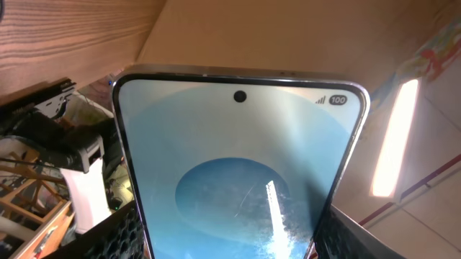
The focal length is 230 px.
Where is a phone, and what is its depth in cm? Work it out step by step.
Pixel: (239, 136)
Edge pixels: (127, 162), (346, 162)
Size in pixels = 346 - 127 = 219 px
Physical size: about 7.2 cm
Distance = focal length * physical size / size in pixels = 230 * 7.2 / 219 = 7.6 cm
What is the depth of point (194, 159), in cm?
7.5
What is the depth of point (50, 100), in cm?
47.7
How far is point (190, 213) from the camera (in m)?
0.086
